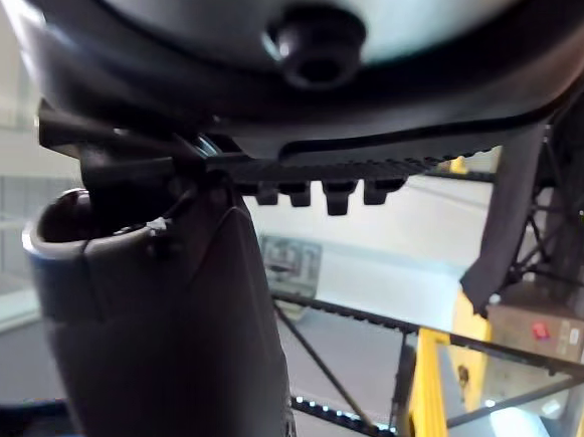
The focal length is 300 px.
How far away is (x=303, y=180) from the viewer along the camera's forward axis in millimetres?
82

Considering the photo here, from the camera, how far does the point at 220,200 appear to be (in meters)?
0.07

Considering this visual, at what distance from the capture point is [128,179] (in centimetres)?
6.3

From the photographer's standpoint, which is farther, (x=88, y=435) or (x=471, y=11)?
(x=88, y=435)

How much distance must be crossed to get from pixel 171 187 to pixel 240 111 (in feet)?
0.07

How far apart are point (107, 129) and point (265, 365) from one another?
0.07 meters

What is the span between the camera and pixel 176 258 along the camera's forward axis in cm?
6.1

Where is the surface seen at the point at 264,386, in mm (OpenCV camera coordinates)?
(-7, 46, 82)

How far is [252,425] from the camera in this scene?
7.9 cm

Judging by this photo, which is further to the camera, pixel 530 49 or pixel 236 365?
pixel 236 365

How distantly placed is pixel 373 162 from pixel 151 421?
78 mm

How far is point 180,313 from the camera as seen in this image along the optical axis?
2.51 inches

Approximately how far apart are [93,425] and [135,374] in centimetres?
1.8

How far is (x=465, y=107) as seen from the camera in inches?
2.36

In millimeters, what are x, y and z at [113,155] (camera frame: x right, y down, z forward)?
(-36, -13, 62)

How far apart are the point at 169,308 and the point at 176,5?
0.179 feet

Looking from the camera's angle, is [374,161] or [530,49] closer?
[530,49]

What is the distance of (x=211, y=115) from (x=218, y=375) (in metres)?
0.06

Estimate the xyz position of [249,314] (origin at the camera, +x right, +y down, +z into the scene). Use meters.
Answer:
(-0.011, 0.025, 0.077)

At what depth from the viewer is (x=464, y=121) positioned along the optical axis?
0.06 meters

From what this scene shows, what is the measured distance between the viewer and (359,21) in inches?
1.93
